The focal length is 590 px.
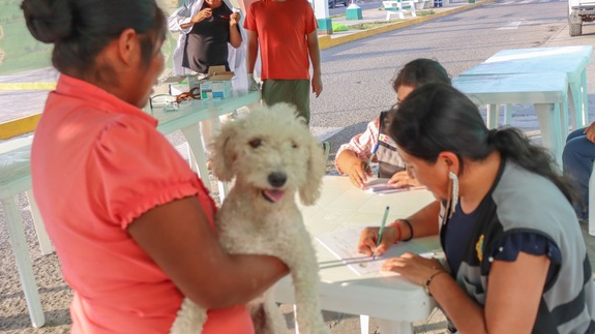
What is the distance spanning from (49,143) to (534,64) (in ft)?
16.5

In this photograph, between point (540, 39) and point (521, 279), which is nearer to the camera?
point (521, 279)

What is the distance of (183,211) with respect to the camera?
102 centimetres

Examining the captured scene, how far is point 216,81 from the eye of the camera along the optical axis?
16.1 ft

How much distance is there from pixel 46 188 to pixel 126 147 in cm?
21

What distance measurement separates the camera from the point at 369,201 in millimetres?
2419

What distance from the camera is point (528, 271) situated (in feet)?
4.63

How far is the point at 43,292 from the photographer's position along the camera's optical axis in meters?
3.73

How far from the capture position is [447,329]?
2.63 metres

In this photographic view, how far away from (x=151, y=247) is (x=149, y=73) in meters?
0.36

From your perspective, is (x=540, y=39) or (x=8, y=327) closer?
(x=8, y=327)

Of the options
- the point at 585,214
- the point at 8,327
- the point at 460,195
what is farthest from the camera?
the point at 585,214

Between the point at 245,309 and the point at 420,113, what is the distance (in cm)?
68

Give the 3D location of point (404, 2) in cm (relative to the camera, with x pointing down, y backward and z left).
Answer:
(-684, -2470, -443)

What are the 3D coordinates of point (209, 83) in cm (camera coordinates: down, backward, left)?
(-69, -485, 72)

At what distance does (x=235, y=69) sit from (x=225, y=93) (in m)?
1.23

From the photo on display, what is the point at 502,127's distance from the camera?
1.69 m

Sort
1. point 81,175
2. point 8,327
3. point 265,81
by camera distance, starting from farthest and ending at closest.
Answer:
point 265,81 > point 8,327 > point 81,175

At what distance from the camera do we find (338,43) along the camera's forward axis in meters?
16.2

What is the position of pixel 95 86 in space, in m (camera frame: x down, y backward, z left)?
(-0.15, -1.10, 0.37)

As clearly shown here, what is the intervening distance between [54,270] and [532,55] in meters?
4.79

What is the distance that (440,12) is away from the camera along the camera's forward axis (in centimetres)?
2427
